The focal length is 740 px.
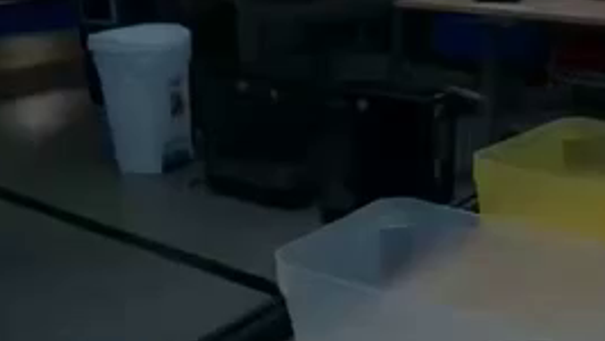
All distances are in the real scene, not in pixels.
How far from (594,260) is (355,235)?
0.154 meters

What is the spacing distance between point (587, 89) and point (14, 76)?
3350 millimetres

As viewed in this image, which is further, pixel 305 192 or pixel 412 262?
pixel 305 192

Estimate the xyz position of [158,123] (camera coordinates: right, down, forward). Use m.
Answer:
(-0.625, -0.200, 3.566)

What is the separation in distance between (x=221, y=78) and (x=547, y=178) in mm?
2766

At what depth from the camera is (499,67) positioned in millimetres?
3536

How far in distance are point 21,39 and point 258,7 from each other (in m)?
1.834

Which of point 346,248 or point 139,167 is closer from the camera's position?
point 346,248

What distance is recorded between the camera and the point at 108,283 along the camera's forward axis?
249.2cm

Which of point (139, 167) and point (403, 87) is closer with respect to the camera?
point (403, 87)

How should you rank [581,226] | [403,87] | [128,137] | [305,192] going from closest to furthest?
[581,226] < [403,87] < [305,192] < [128,137]

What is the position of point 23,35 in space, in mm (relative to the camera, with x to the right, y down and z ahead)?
(-1560, -761, 4763)

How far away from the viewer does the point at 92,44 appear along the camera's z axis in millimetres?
3561

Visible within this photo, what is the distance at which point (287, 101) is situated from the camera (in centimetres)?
303.6

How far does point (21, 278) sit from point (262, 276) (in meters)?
0.769

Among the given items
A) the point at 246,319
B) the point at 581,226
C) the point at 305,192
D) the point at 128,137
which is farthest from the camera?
the point at 128,137

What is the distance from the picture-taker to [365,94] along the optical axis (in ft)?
9.020

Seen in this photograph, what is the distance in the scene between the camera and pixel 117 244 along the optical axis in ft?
9.193

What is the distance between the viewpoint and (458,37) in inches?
149.71

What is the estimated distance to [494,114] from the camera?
143.09 inches

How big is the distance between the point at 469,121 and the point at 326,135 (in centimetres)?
109.0

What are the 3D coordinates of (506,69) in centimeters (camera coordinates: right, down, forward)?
(103.8, -52.1, 371.0)

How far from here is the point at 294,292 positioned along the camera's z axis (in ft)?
1.363
